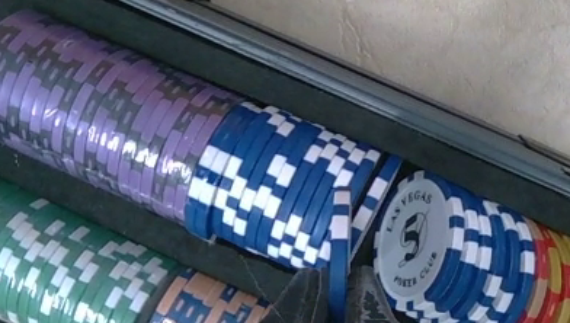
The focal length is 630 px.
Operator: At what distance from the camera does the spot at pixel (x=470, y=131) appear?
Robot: About 164 millimetres.
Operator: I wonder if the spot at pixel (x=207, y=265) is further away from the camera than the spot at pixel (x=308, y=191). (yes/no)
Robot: Yes.
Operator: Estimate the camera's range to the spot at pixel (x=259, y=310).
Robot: About 177 millimetres.
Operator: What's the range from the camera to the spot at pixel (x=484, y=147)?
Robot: About 157 millimetres.
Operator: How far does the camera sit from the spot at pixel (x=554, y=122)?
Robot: About 200 millimetres.
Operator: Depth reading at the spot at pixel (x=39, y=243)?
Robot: About 184 millimetres.
